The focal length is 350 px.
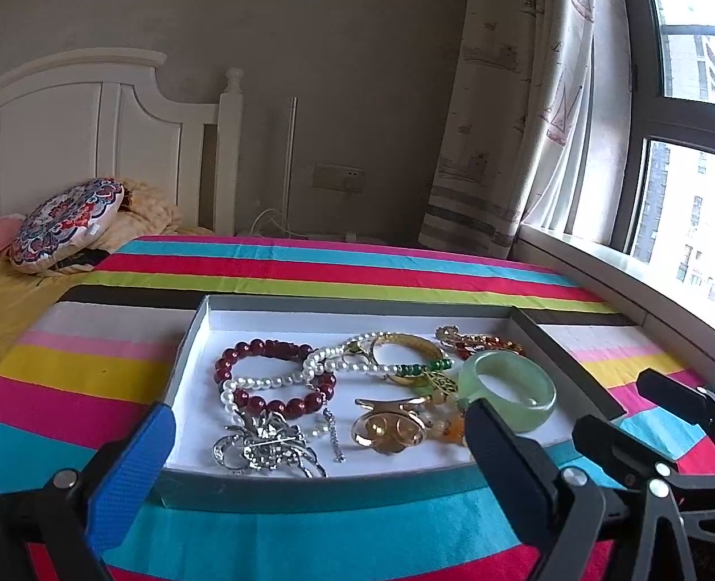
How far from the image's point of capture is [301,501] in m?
0.134

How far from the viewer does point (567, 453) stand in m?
0.174

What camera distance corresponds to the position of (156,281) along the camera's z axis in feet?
1.151

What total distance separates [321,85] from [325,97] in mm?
46

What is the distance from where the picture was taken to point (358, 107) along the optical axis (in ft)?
3.585

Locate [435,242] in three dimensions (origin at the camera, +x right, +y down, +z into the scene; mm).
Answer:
(233, -145, 1028)

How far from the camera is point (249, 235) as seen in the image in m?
1.128

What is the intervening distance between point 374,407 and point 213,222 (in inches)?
42.50

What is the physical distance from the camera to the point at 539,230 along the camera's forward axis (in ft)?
2.550

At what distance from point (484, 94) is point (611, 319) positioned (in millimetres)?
747

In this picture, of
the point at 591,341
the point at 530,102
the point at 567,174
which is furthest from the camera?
the point at 567,174

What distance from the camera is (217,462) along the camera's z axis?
0.499ft

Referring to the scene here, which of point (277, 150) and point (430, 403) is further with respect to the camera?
point (277, 150)

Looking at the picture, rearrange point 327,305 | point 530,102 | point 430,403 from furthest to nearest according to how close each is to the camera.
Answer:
1. point 530,102
2. point 327,305
3. point 430,403

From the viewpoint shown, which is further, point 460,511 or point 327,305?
point 327,305

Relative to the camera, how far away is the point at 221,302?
0.883ft

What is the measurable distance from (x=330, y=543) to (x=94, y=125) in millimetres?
1361

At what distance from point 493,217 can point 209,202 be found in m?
0.897

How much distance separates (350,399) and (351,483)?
90 millimetres

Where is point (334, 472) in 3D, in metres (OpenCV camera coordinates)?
(-0.010, 0.094, 0.166)

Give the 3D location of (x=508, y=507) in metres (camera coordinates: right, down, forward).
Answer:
(0.043, 0.057, 0.076)

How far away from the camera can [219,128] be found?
99.4cm

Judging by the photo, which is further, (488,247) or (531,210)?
(488,247)
